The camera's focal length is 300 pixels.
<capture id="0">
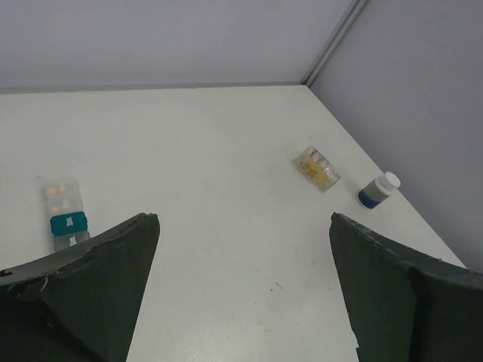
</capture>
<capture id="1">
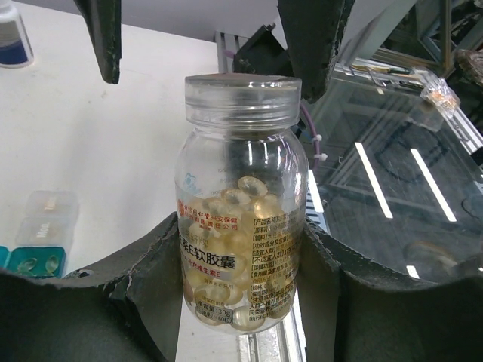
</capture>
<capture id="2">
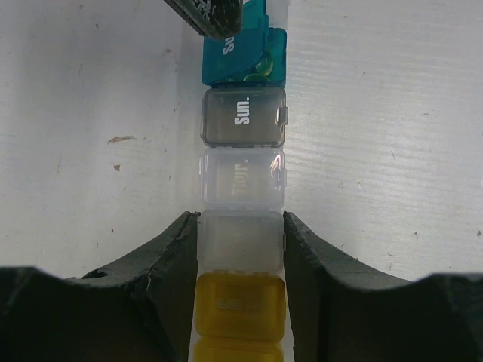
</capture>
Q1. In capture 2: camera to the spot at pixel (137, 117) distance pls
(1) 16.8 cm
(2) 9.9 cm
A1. 1

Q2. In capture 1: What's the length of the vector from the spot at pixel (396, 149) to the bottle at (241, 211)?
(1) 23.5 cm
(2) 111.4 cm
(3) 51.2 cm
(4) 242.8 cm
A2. 3

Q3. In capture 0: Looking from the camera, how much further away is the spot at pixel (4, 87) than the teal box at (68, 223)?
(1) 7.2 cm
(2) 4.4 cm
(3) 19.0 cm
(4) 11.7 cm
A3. 4

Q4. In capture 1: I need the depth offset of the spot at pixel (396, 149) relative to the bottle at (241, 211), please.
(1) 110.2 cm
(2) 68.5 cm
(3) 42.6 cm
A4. 3

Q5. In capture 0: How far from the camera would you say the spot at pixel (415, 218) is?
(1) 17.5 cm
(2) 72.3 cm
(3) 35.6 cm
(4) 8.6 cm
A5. 2

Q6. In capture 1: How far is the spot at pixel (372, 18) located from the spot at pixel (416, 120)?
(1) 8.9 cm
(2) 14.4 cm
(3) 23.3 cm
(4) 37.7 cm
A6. 4

